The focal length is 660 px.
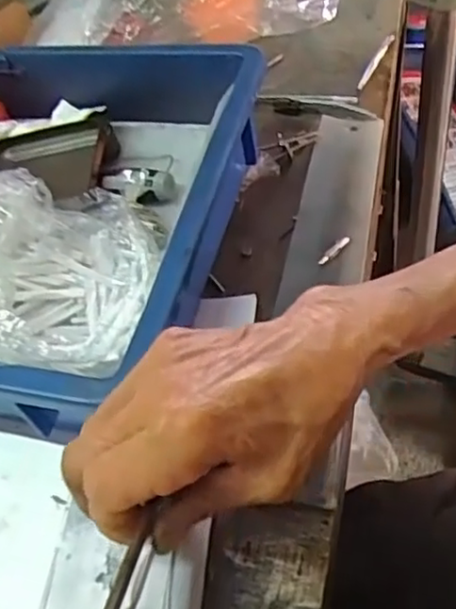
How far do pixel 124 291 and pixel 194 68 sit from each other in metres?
0.200

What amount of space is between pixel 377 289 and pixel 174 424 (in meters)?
0.104

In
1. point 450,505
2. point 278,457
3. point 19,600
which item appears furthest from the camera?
point 450,505

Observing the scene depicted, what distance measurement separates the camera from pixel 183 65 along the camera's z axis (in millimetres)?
490

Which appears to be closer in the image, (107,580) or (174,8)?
(107,580)

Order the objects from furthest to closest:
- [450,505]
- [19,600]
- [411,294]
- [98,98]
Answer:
[98,98] → [450,505] → [19,600] → [411,294]

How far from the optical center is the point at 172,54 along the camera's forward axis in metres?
0.489

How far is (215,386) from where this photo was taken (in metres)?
0.232

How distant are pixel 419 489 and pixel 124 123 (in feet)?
1.210

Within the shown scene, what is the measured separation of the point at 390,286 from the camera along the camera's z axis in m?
0.273

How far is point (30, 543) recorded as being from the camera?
342 mm

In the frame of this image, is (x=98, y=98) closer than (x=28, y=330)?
No

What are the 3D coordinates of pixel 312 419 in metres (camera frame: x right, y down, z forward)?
(0.030, 0.040, 0.238)

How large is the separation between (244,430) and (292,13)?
384 mm

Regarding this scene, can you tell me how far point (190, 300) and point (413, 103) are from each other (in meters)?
1.286

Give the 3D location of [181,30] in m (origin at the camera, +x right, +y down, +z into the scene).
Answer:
(-0.039, -0.231, 0.551)

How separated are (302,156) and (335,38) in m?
0.225

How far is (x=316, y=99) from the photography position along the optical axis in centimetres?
58.4

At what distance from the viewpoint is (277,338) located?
25.1 cm

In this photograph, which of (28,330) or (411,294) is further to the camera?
(28,330)

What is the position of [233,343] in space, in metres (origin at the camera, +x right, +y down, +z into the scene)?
(0.002, 0.015, 0.257)

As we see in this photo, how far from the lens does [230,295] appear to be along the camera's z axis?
0.432m

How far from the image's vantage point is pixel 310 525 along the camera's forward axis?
0.326 m
